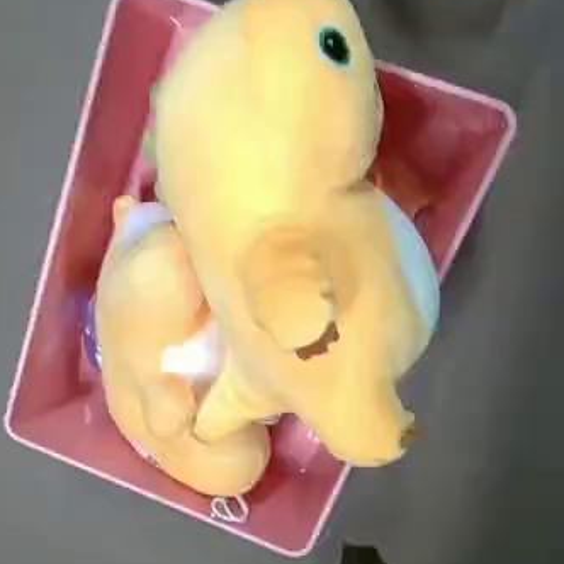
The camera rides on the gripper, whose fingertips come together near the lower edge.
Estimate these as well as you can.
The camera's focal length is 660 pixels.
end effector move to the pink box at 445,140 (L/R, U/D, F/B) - right 7.0 inches; up 5.9 inches; forward 12.3 inches
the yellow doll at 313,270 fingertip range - 6.9 inches
